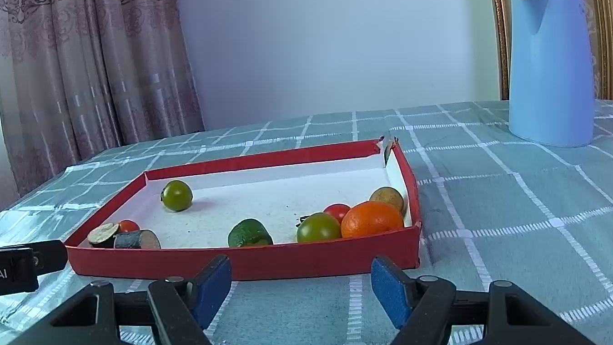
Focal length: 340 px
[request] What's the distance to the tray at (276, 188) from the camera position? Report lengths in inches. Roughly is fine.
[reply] Roughly 15 inches
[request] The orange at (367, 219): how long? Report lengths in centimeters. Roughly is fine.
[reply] Roughly 4 centimeters
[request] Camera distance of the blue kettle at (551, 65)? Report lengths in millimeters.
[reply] Roughly 354 millimeters
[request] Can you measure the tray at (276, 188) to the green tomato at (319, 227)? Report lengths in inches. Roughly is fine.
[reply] Roughly 6 inches
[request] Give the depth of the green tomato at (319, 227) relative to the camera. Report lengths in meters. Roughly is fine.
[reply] Roughly 0.25 meters
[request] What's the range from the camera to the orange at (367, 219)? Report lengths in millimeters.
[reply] Roughly 229 millimeters
